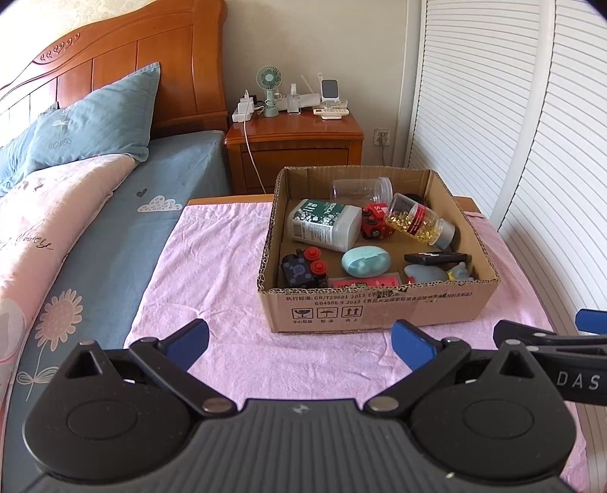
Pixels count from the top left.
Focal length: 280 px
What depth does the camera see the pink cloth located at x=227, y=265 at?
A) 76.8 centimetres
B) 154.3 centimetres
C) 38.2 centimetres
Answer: C) 38.2 centimetres
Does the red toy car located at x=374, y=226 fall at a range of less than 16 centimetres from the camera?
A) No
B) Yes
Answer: A) No
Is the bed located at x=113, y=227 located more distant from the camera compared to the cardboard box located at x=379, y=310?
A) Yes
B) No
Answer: A) Yes
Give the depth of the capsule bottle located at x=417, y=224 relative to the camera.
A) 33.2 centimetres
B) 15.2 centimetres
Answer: A) 33.2 centimetres
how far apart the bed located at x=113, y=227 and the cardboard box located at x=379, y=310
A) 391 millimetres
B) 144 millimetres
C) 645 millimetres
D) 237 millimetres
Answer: C) 645 millimetres
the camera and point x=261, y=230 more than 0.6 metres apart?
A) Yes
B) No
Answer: B) No
